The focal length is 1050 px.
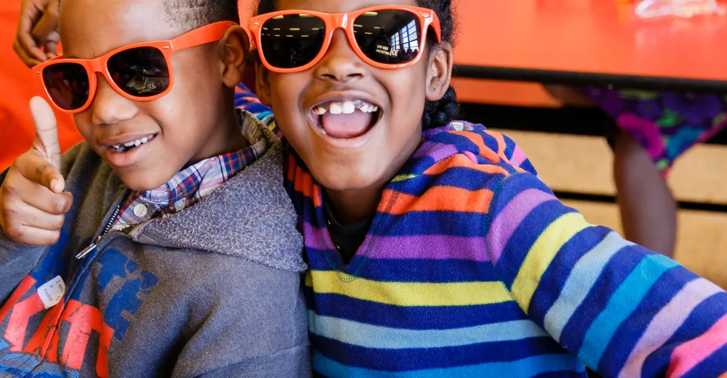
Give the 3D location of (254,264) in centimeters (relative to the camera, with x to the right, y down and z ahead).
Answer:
(-12, 8, 112)

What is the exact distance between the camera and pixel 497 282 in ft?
3.45

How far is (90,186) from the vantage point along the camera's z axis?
137cm

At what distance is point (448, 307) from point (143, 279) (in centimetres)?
35

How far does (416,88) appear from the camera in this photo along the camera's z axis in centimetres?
115

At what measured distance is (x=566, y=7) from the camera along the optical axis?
2.28 metres

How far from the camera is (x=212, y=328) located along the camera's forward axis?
109cm

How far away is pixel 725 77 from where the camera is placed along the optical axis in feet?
6.05

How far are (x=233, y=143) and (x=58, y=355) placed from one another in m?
0.33

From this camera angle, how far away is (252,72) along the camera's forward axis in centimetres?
152

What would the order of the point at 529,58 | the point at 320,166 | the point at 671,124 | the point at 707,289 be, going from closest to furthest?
the point at 707,289 → the point at 320,166 → the point at 529,58 → the point at 671,124

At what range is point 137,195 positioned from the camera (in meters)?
1.28

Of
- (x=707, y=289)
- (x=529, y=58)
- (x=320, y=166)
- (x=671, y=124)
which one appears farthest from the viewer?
(x=671, y=124)

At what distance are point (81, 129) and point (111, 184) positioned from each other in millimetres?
131

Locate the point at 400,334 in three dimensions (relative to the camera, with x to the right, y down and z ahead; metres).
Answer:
(0.04, 0.15, 1.11)

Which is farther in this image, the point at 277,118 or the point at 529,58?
the point at 529,58

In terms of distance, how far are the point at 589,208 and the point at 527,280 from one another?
98.5 inches

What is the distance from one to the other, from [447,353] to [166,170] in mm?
385

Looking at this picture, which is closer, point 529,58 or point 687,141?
point 529,58

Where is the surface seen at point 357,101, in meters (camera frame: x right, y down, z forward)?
(-0.01, -0.09, 1.12)

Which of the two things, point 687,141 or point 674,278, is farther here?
point 687,141

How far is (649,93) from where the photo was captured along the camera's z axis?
2421 millimetres

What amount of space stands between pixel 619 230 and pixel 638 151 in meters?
0.60
